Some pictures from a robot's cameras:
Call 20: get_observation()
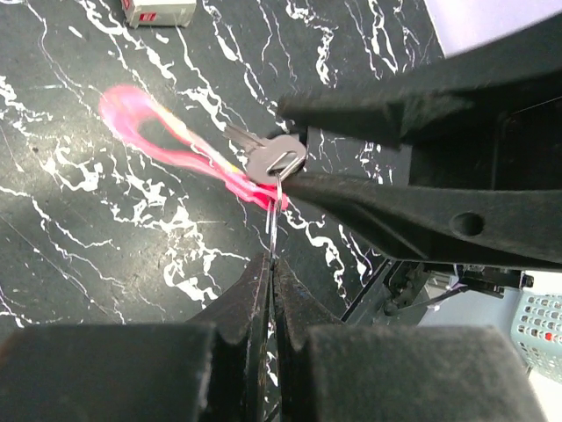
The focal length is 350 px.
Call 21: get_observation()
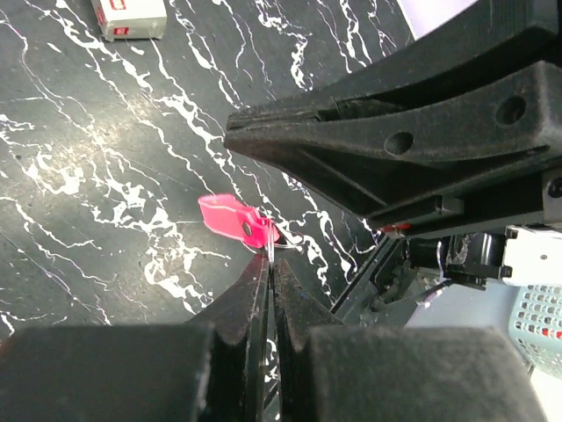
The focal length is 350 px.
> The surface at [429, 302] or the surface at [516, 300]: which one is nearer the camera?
the surface at [429, 302]
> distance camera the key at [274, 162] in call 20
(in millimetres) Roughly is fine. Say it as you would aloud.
one hundred thirty-seven millimetres
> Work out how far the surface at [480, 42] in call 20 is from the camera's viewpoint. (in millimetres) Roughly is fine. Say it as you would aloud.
five hundred thirty-nine millimetres
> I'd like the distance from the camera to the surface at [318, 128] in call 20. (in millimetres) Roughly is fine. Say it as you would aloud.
one hundred sixty-two millimetres
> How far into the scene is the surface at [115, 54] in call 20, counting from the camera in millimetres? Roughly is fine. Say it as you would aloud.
two hundred eighty-six millimetres
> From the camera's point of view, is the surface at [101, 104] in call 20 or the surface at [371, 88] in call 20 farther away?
the surface at [101, 104] in call 20
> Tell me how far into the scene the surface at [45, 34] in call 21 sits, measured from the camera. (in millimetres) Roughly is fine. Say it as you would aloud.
two hundred eighty-eight millimetres
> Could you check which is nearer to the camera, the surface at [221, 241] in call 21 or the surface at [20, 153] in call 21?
the surface at [20, 153] in call 21
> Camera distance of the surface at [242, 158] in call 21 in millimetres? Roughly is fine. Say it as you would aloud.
three hundred eighty-nine millimetres
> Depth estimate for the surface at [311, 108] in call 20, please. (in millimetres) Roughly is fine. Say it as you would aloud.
one hundred forty-six millimetres
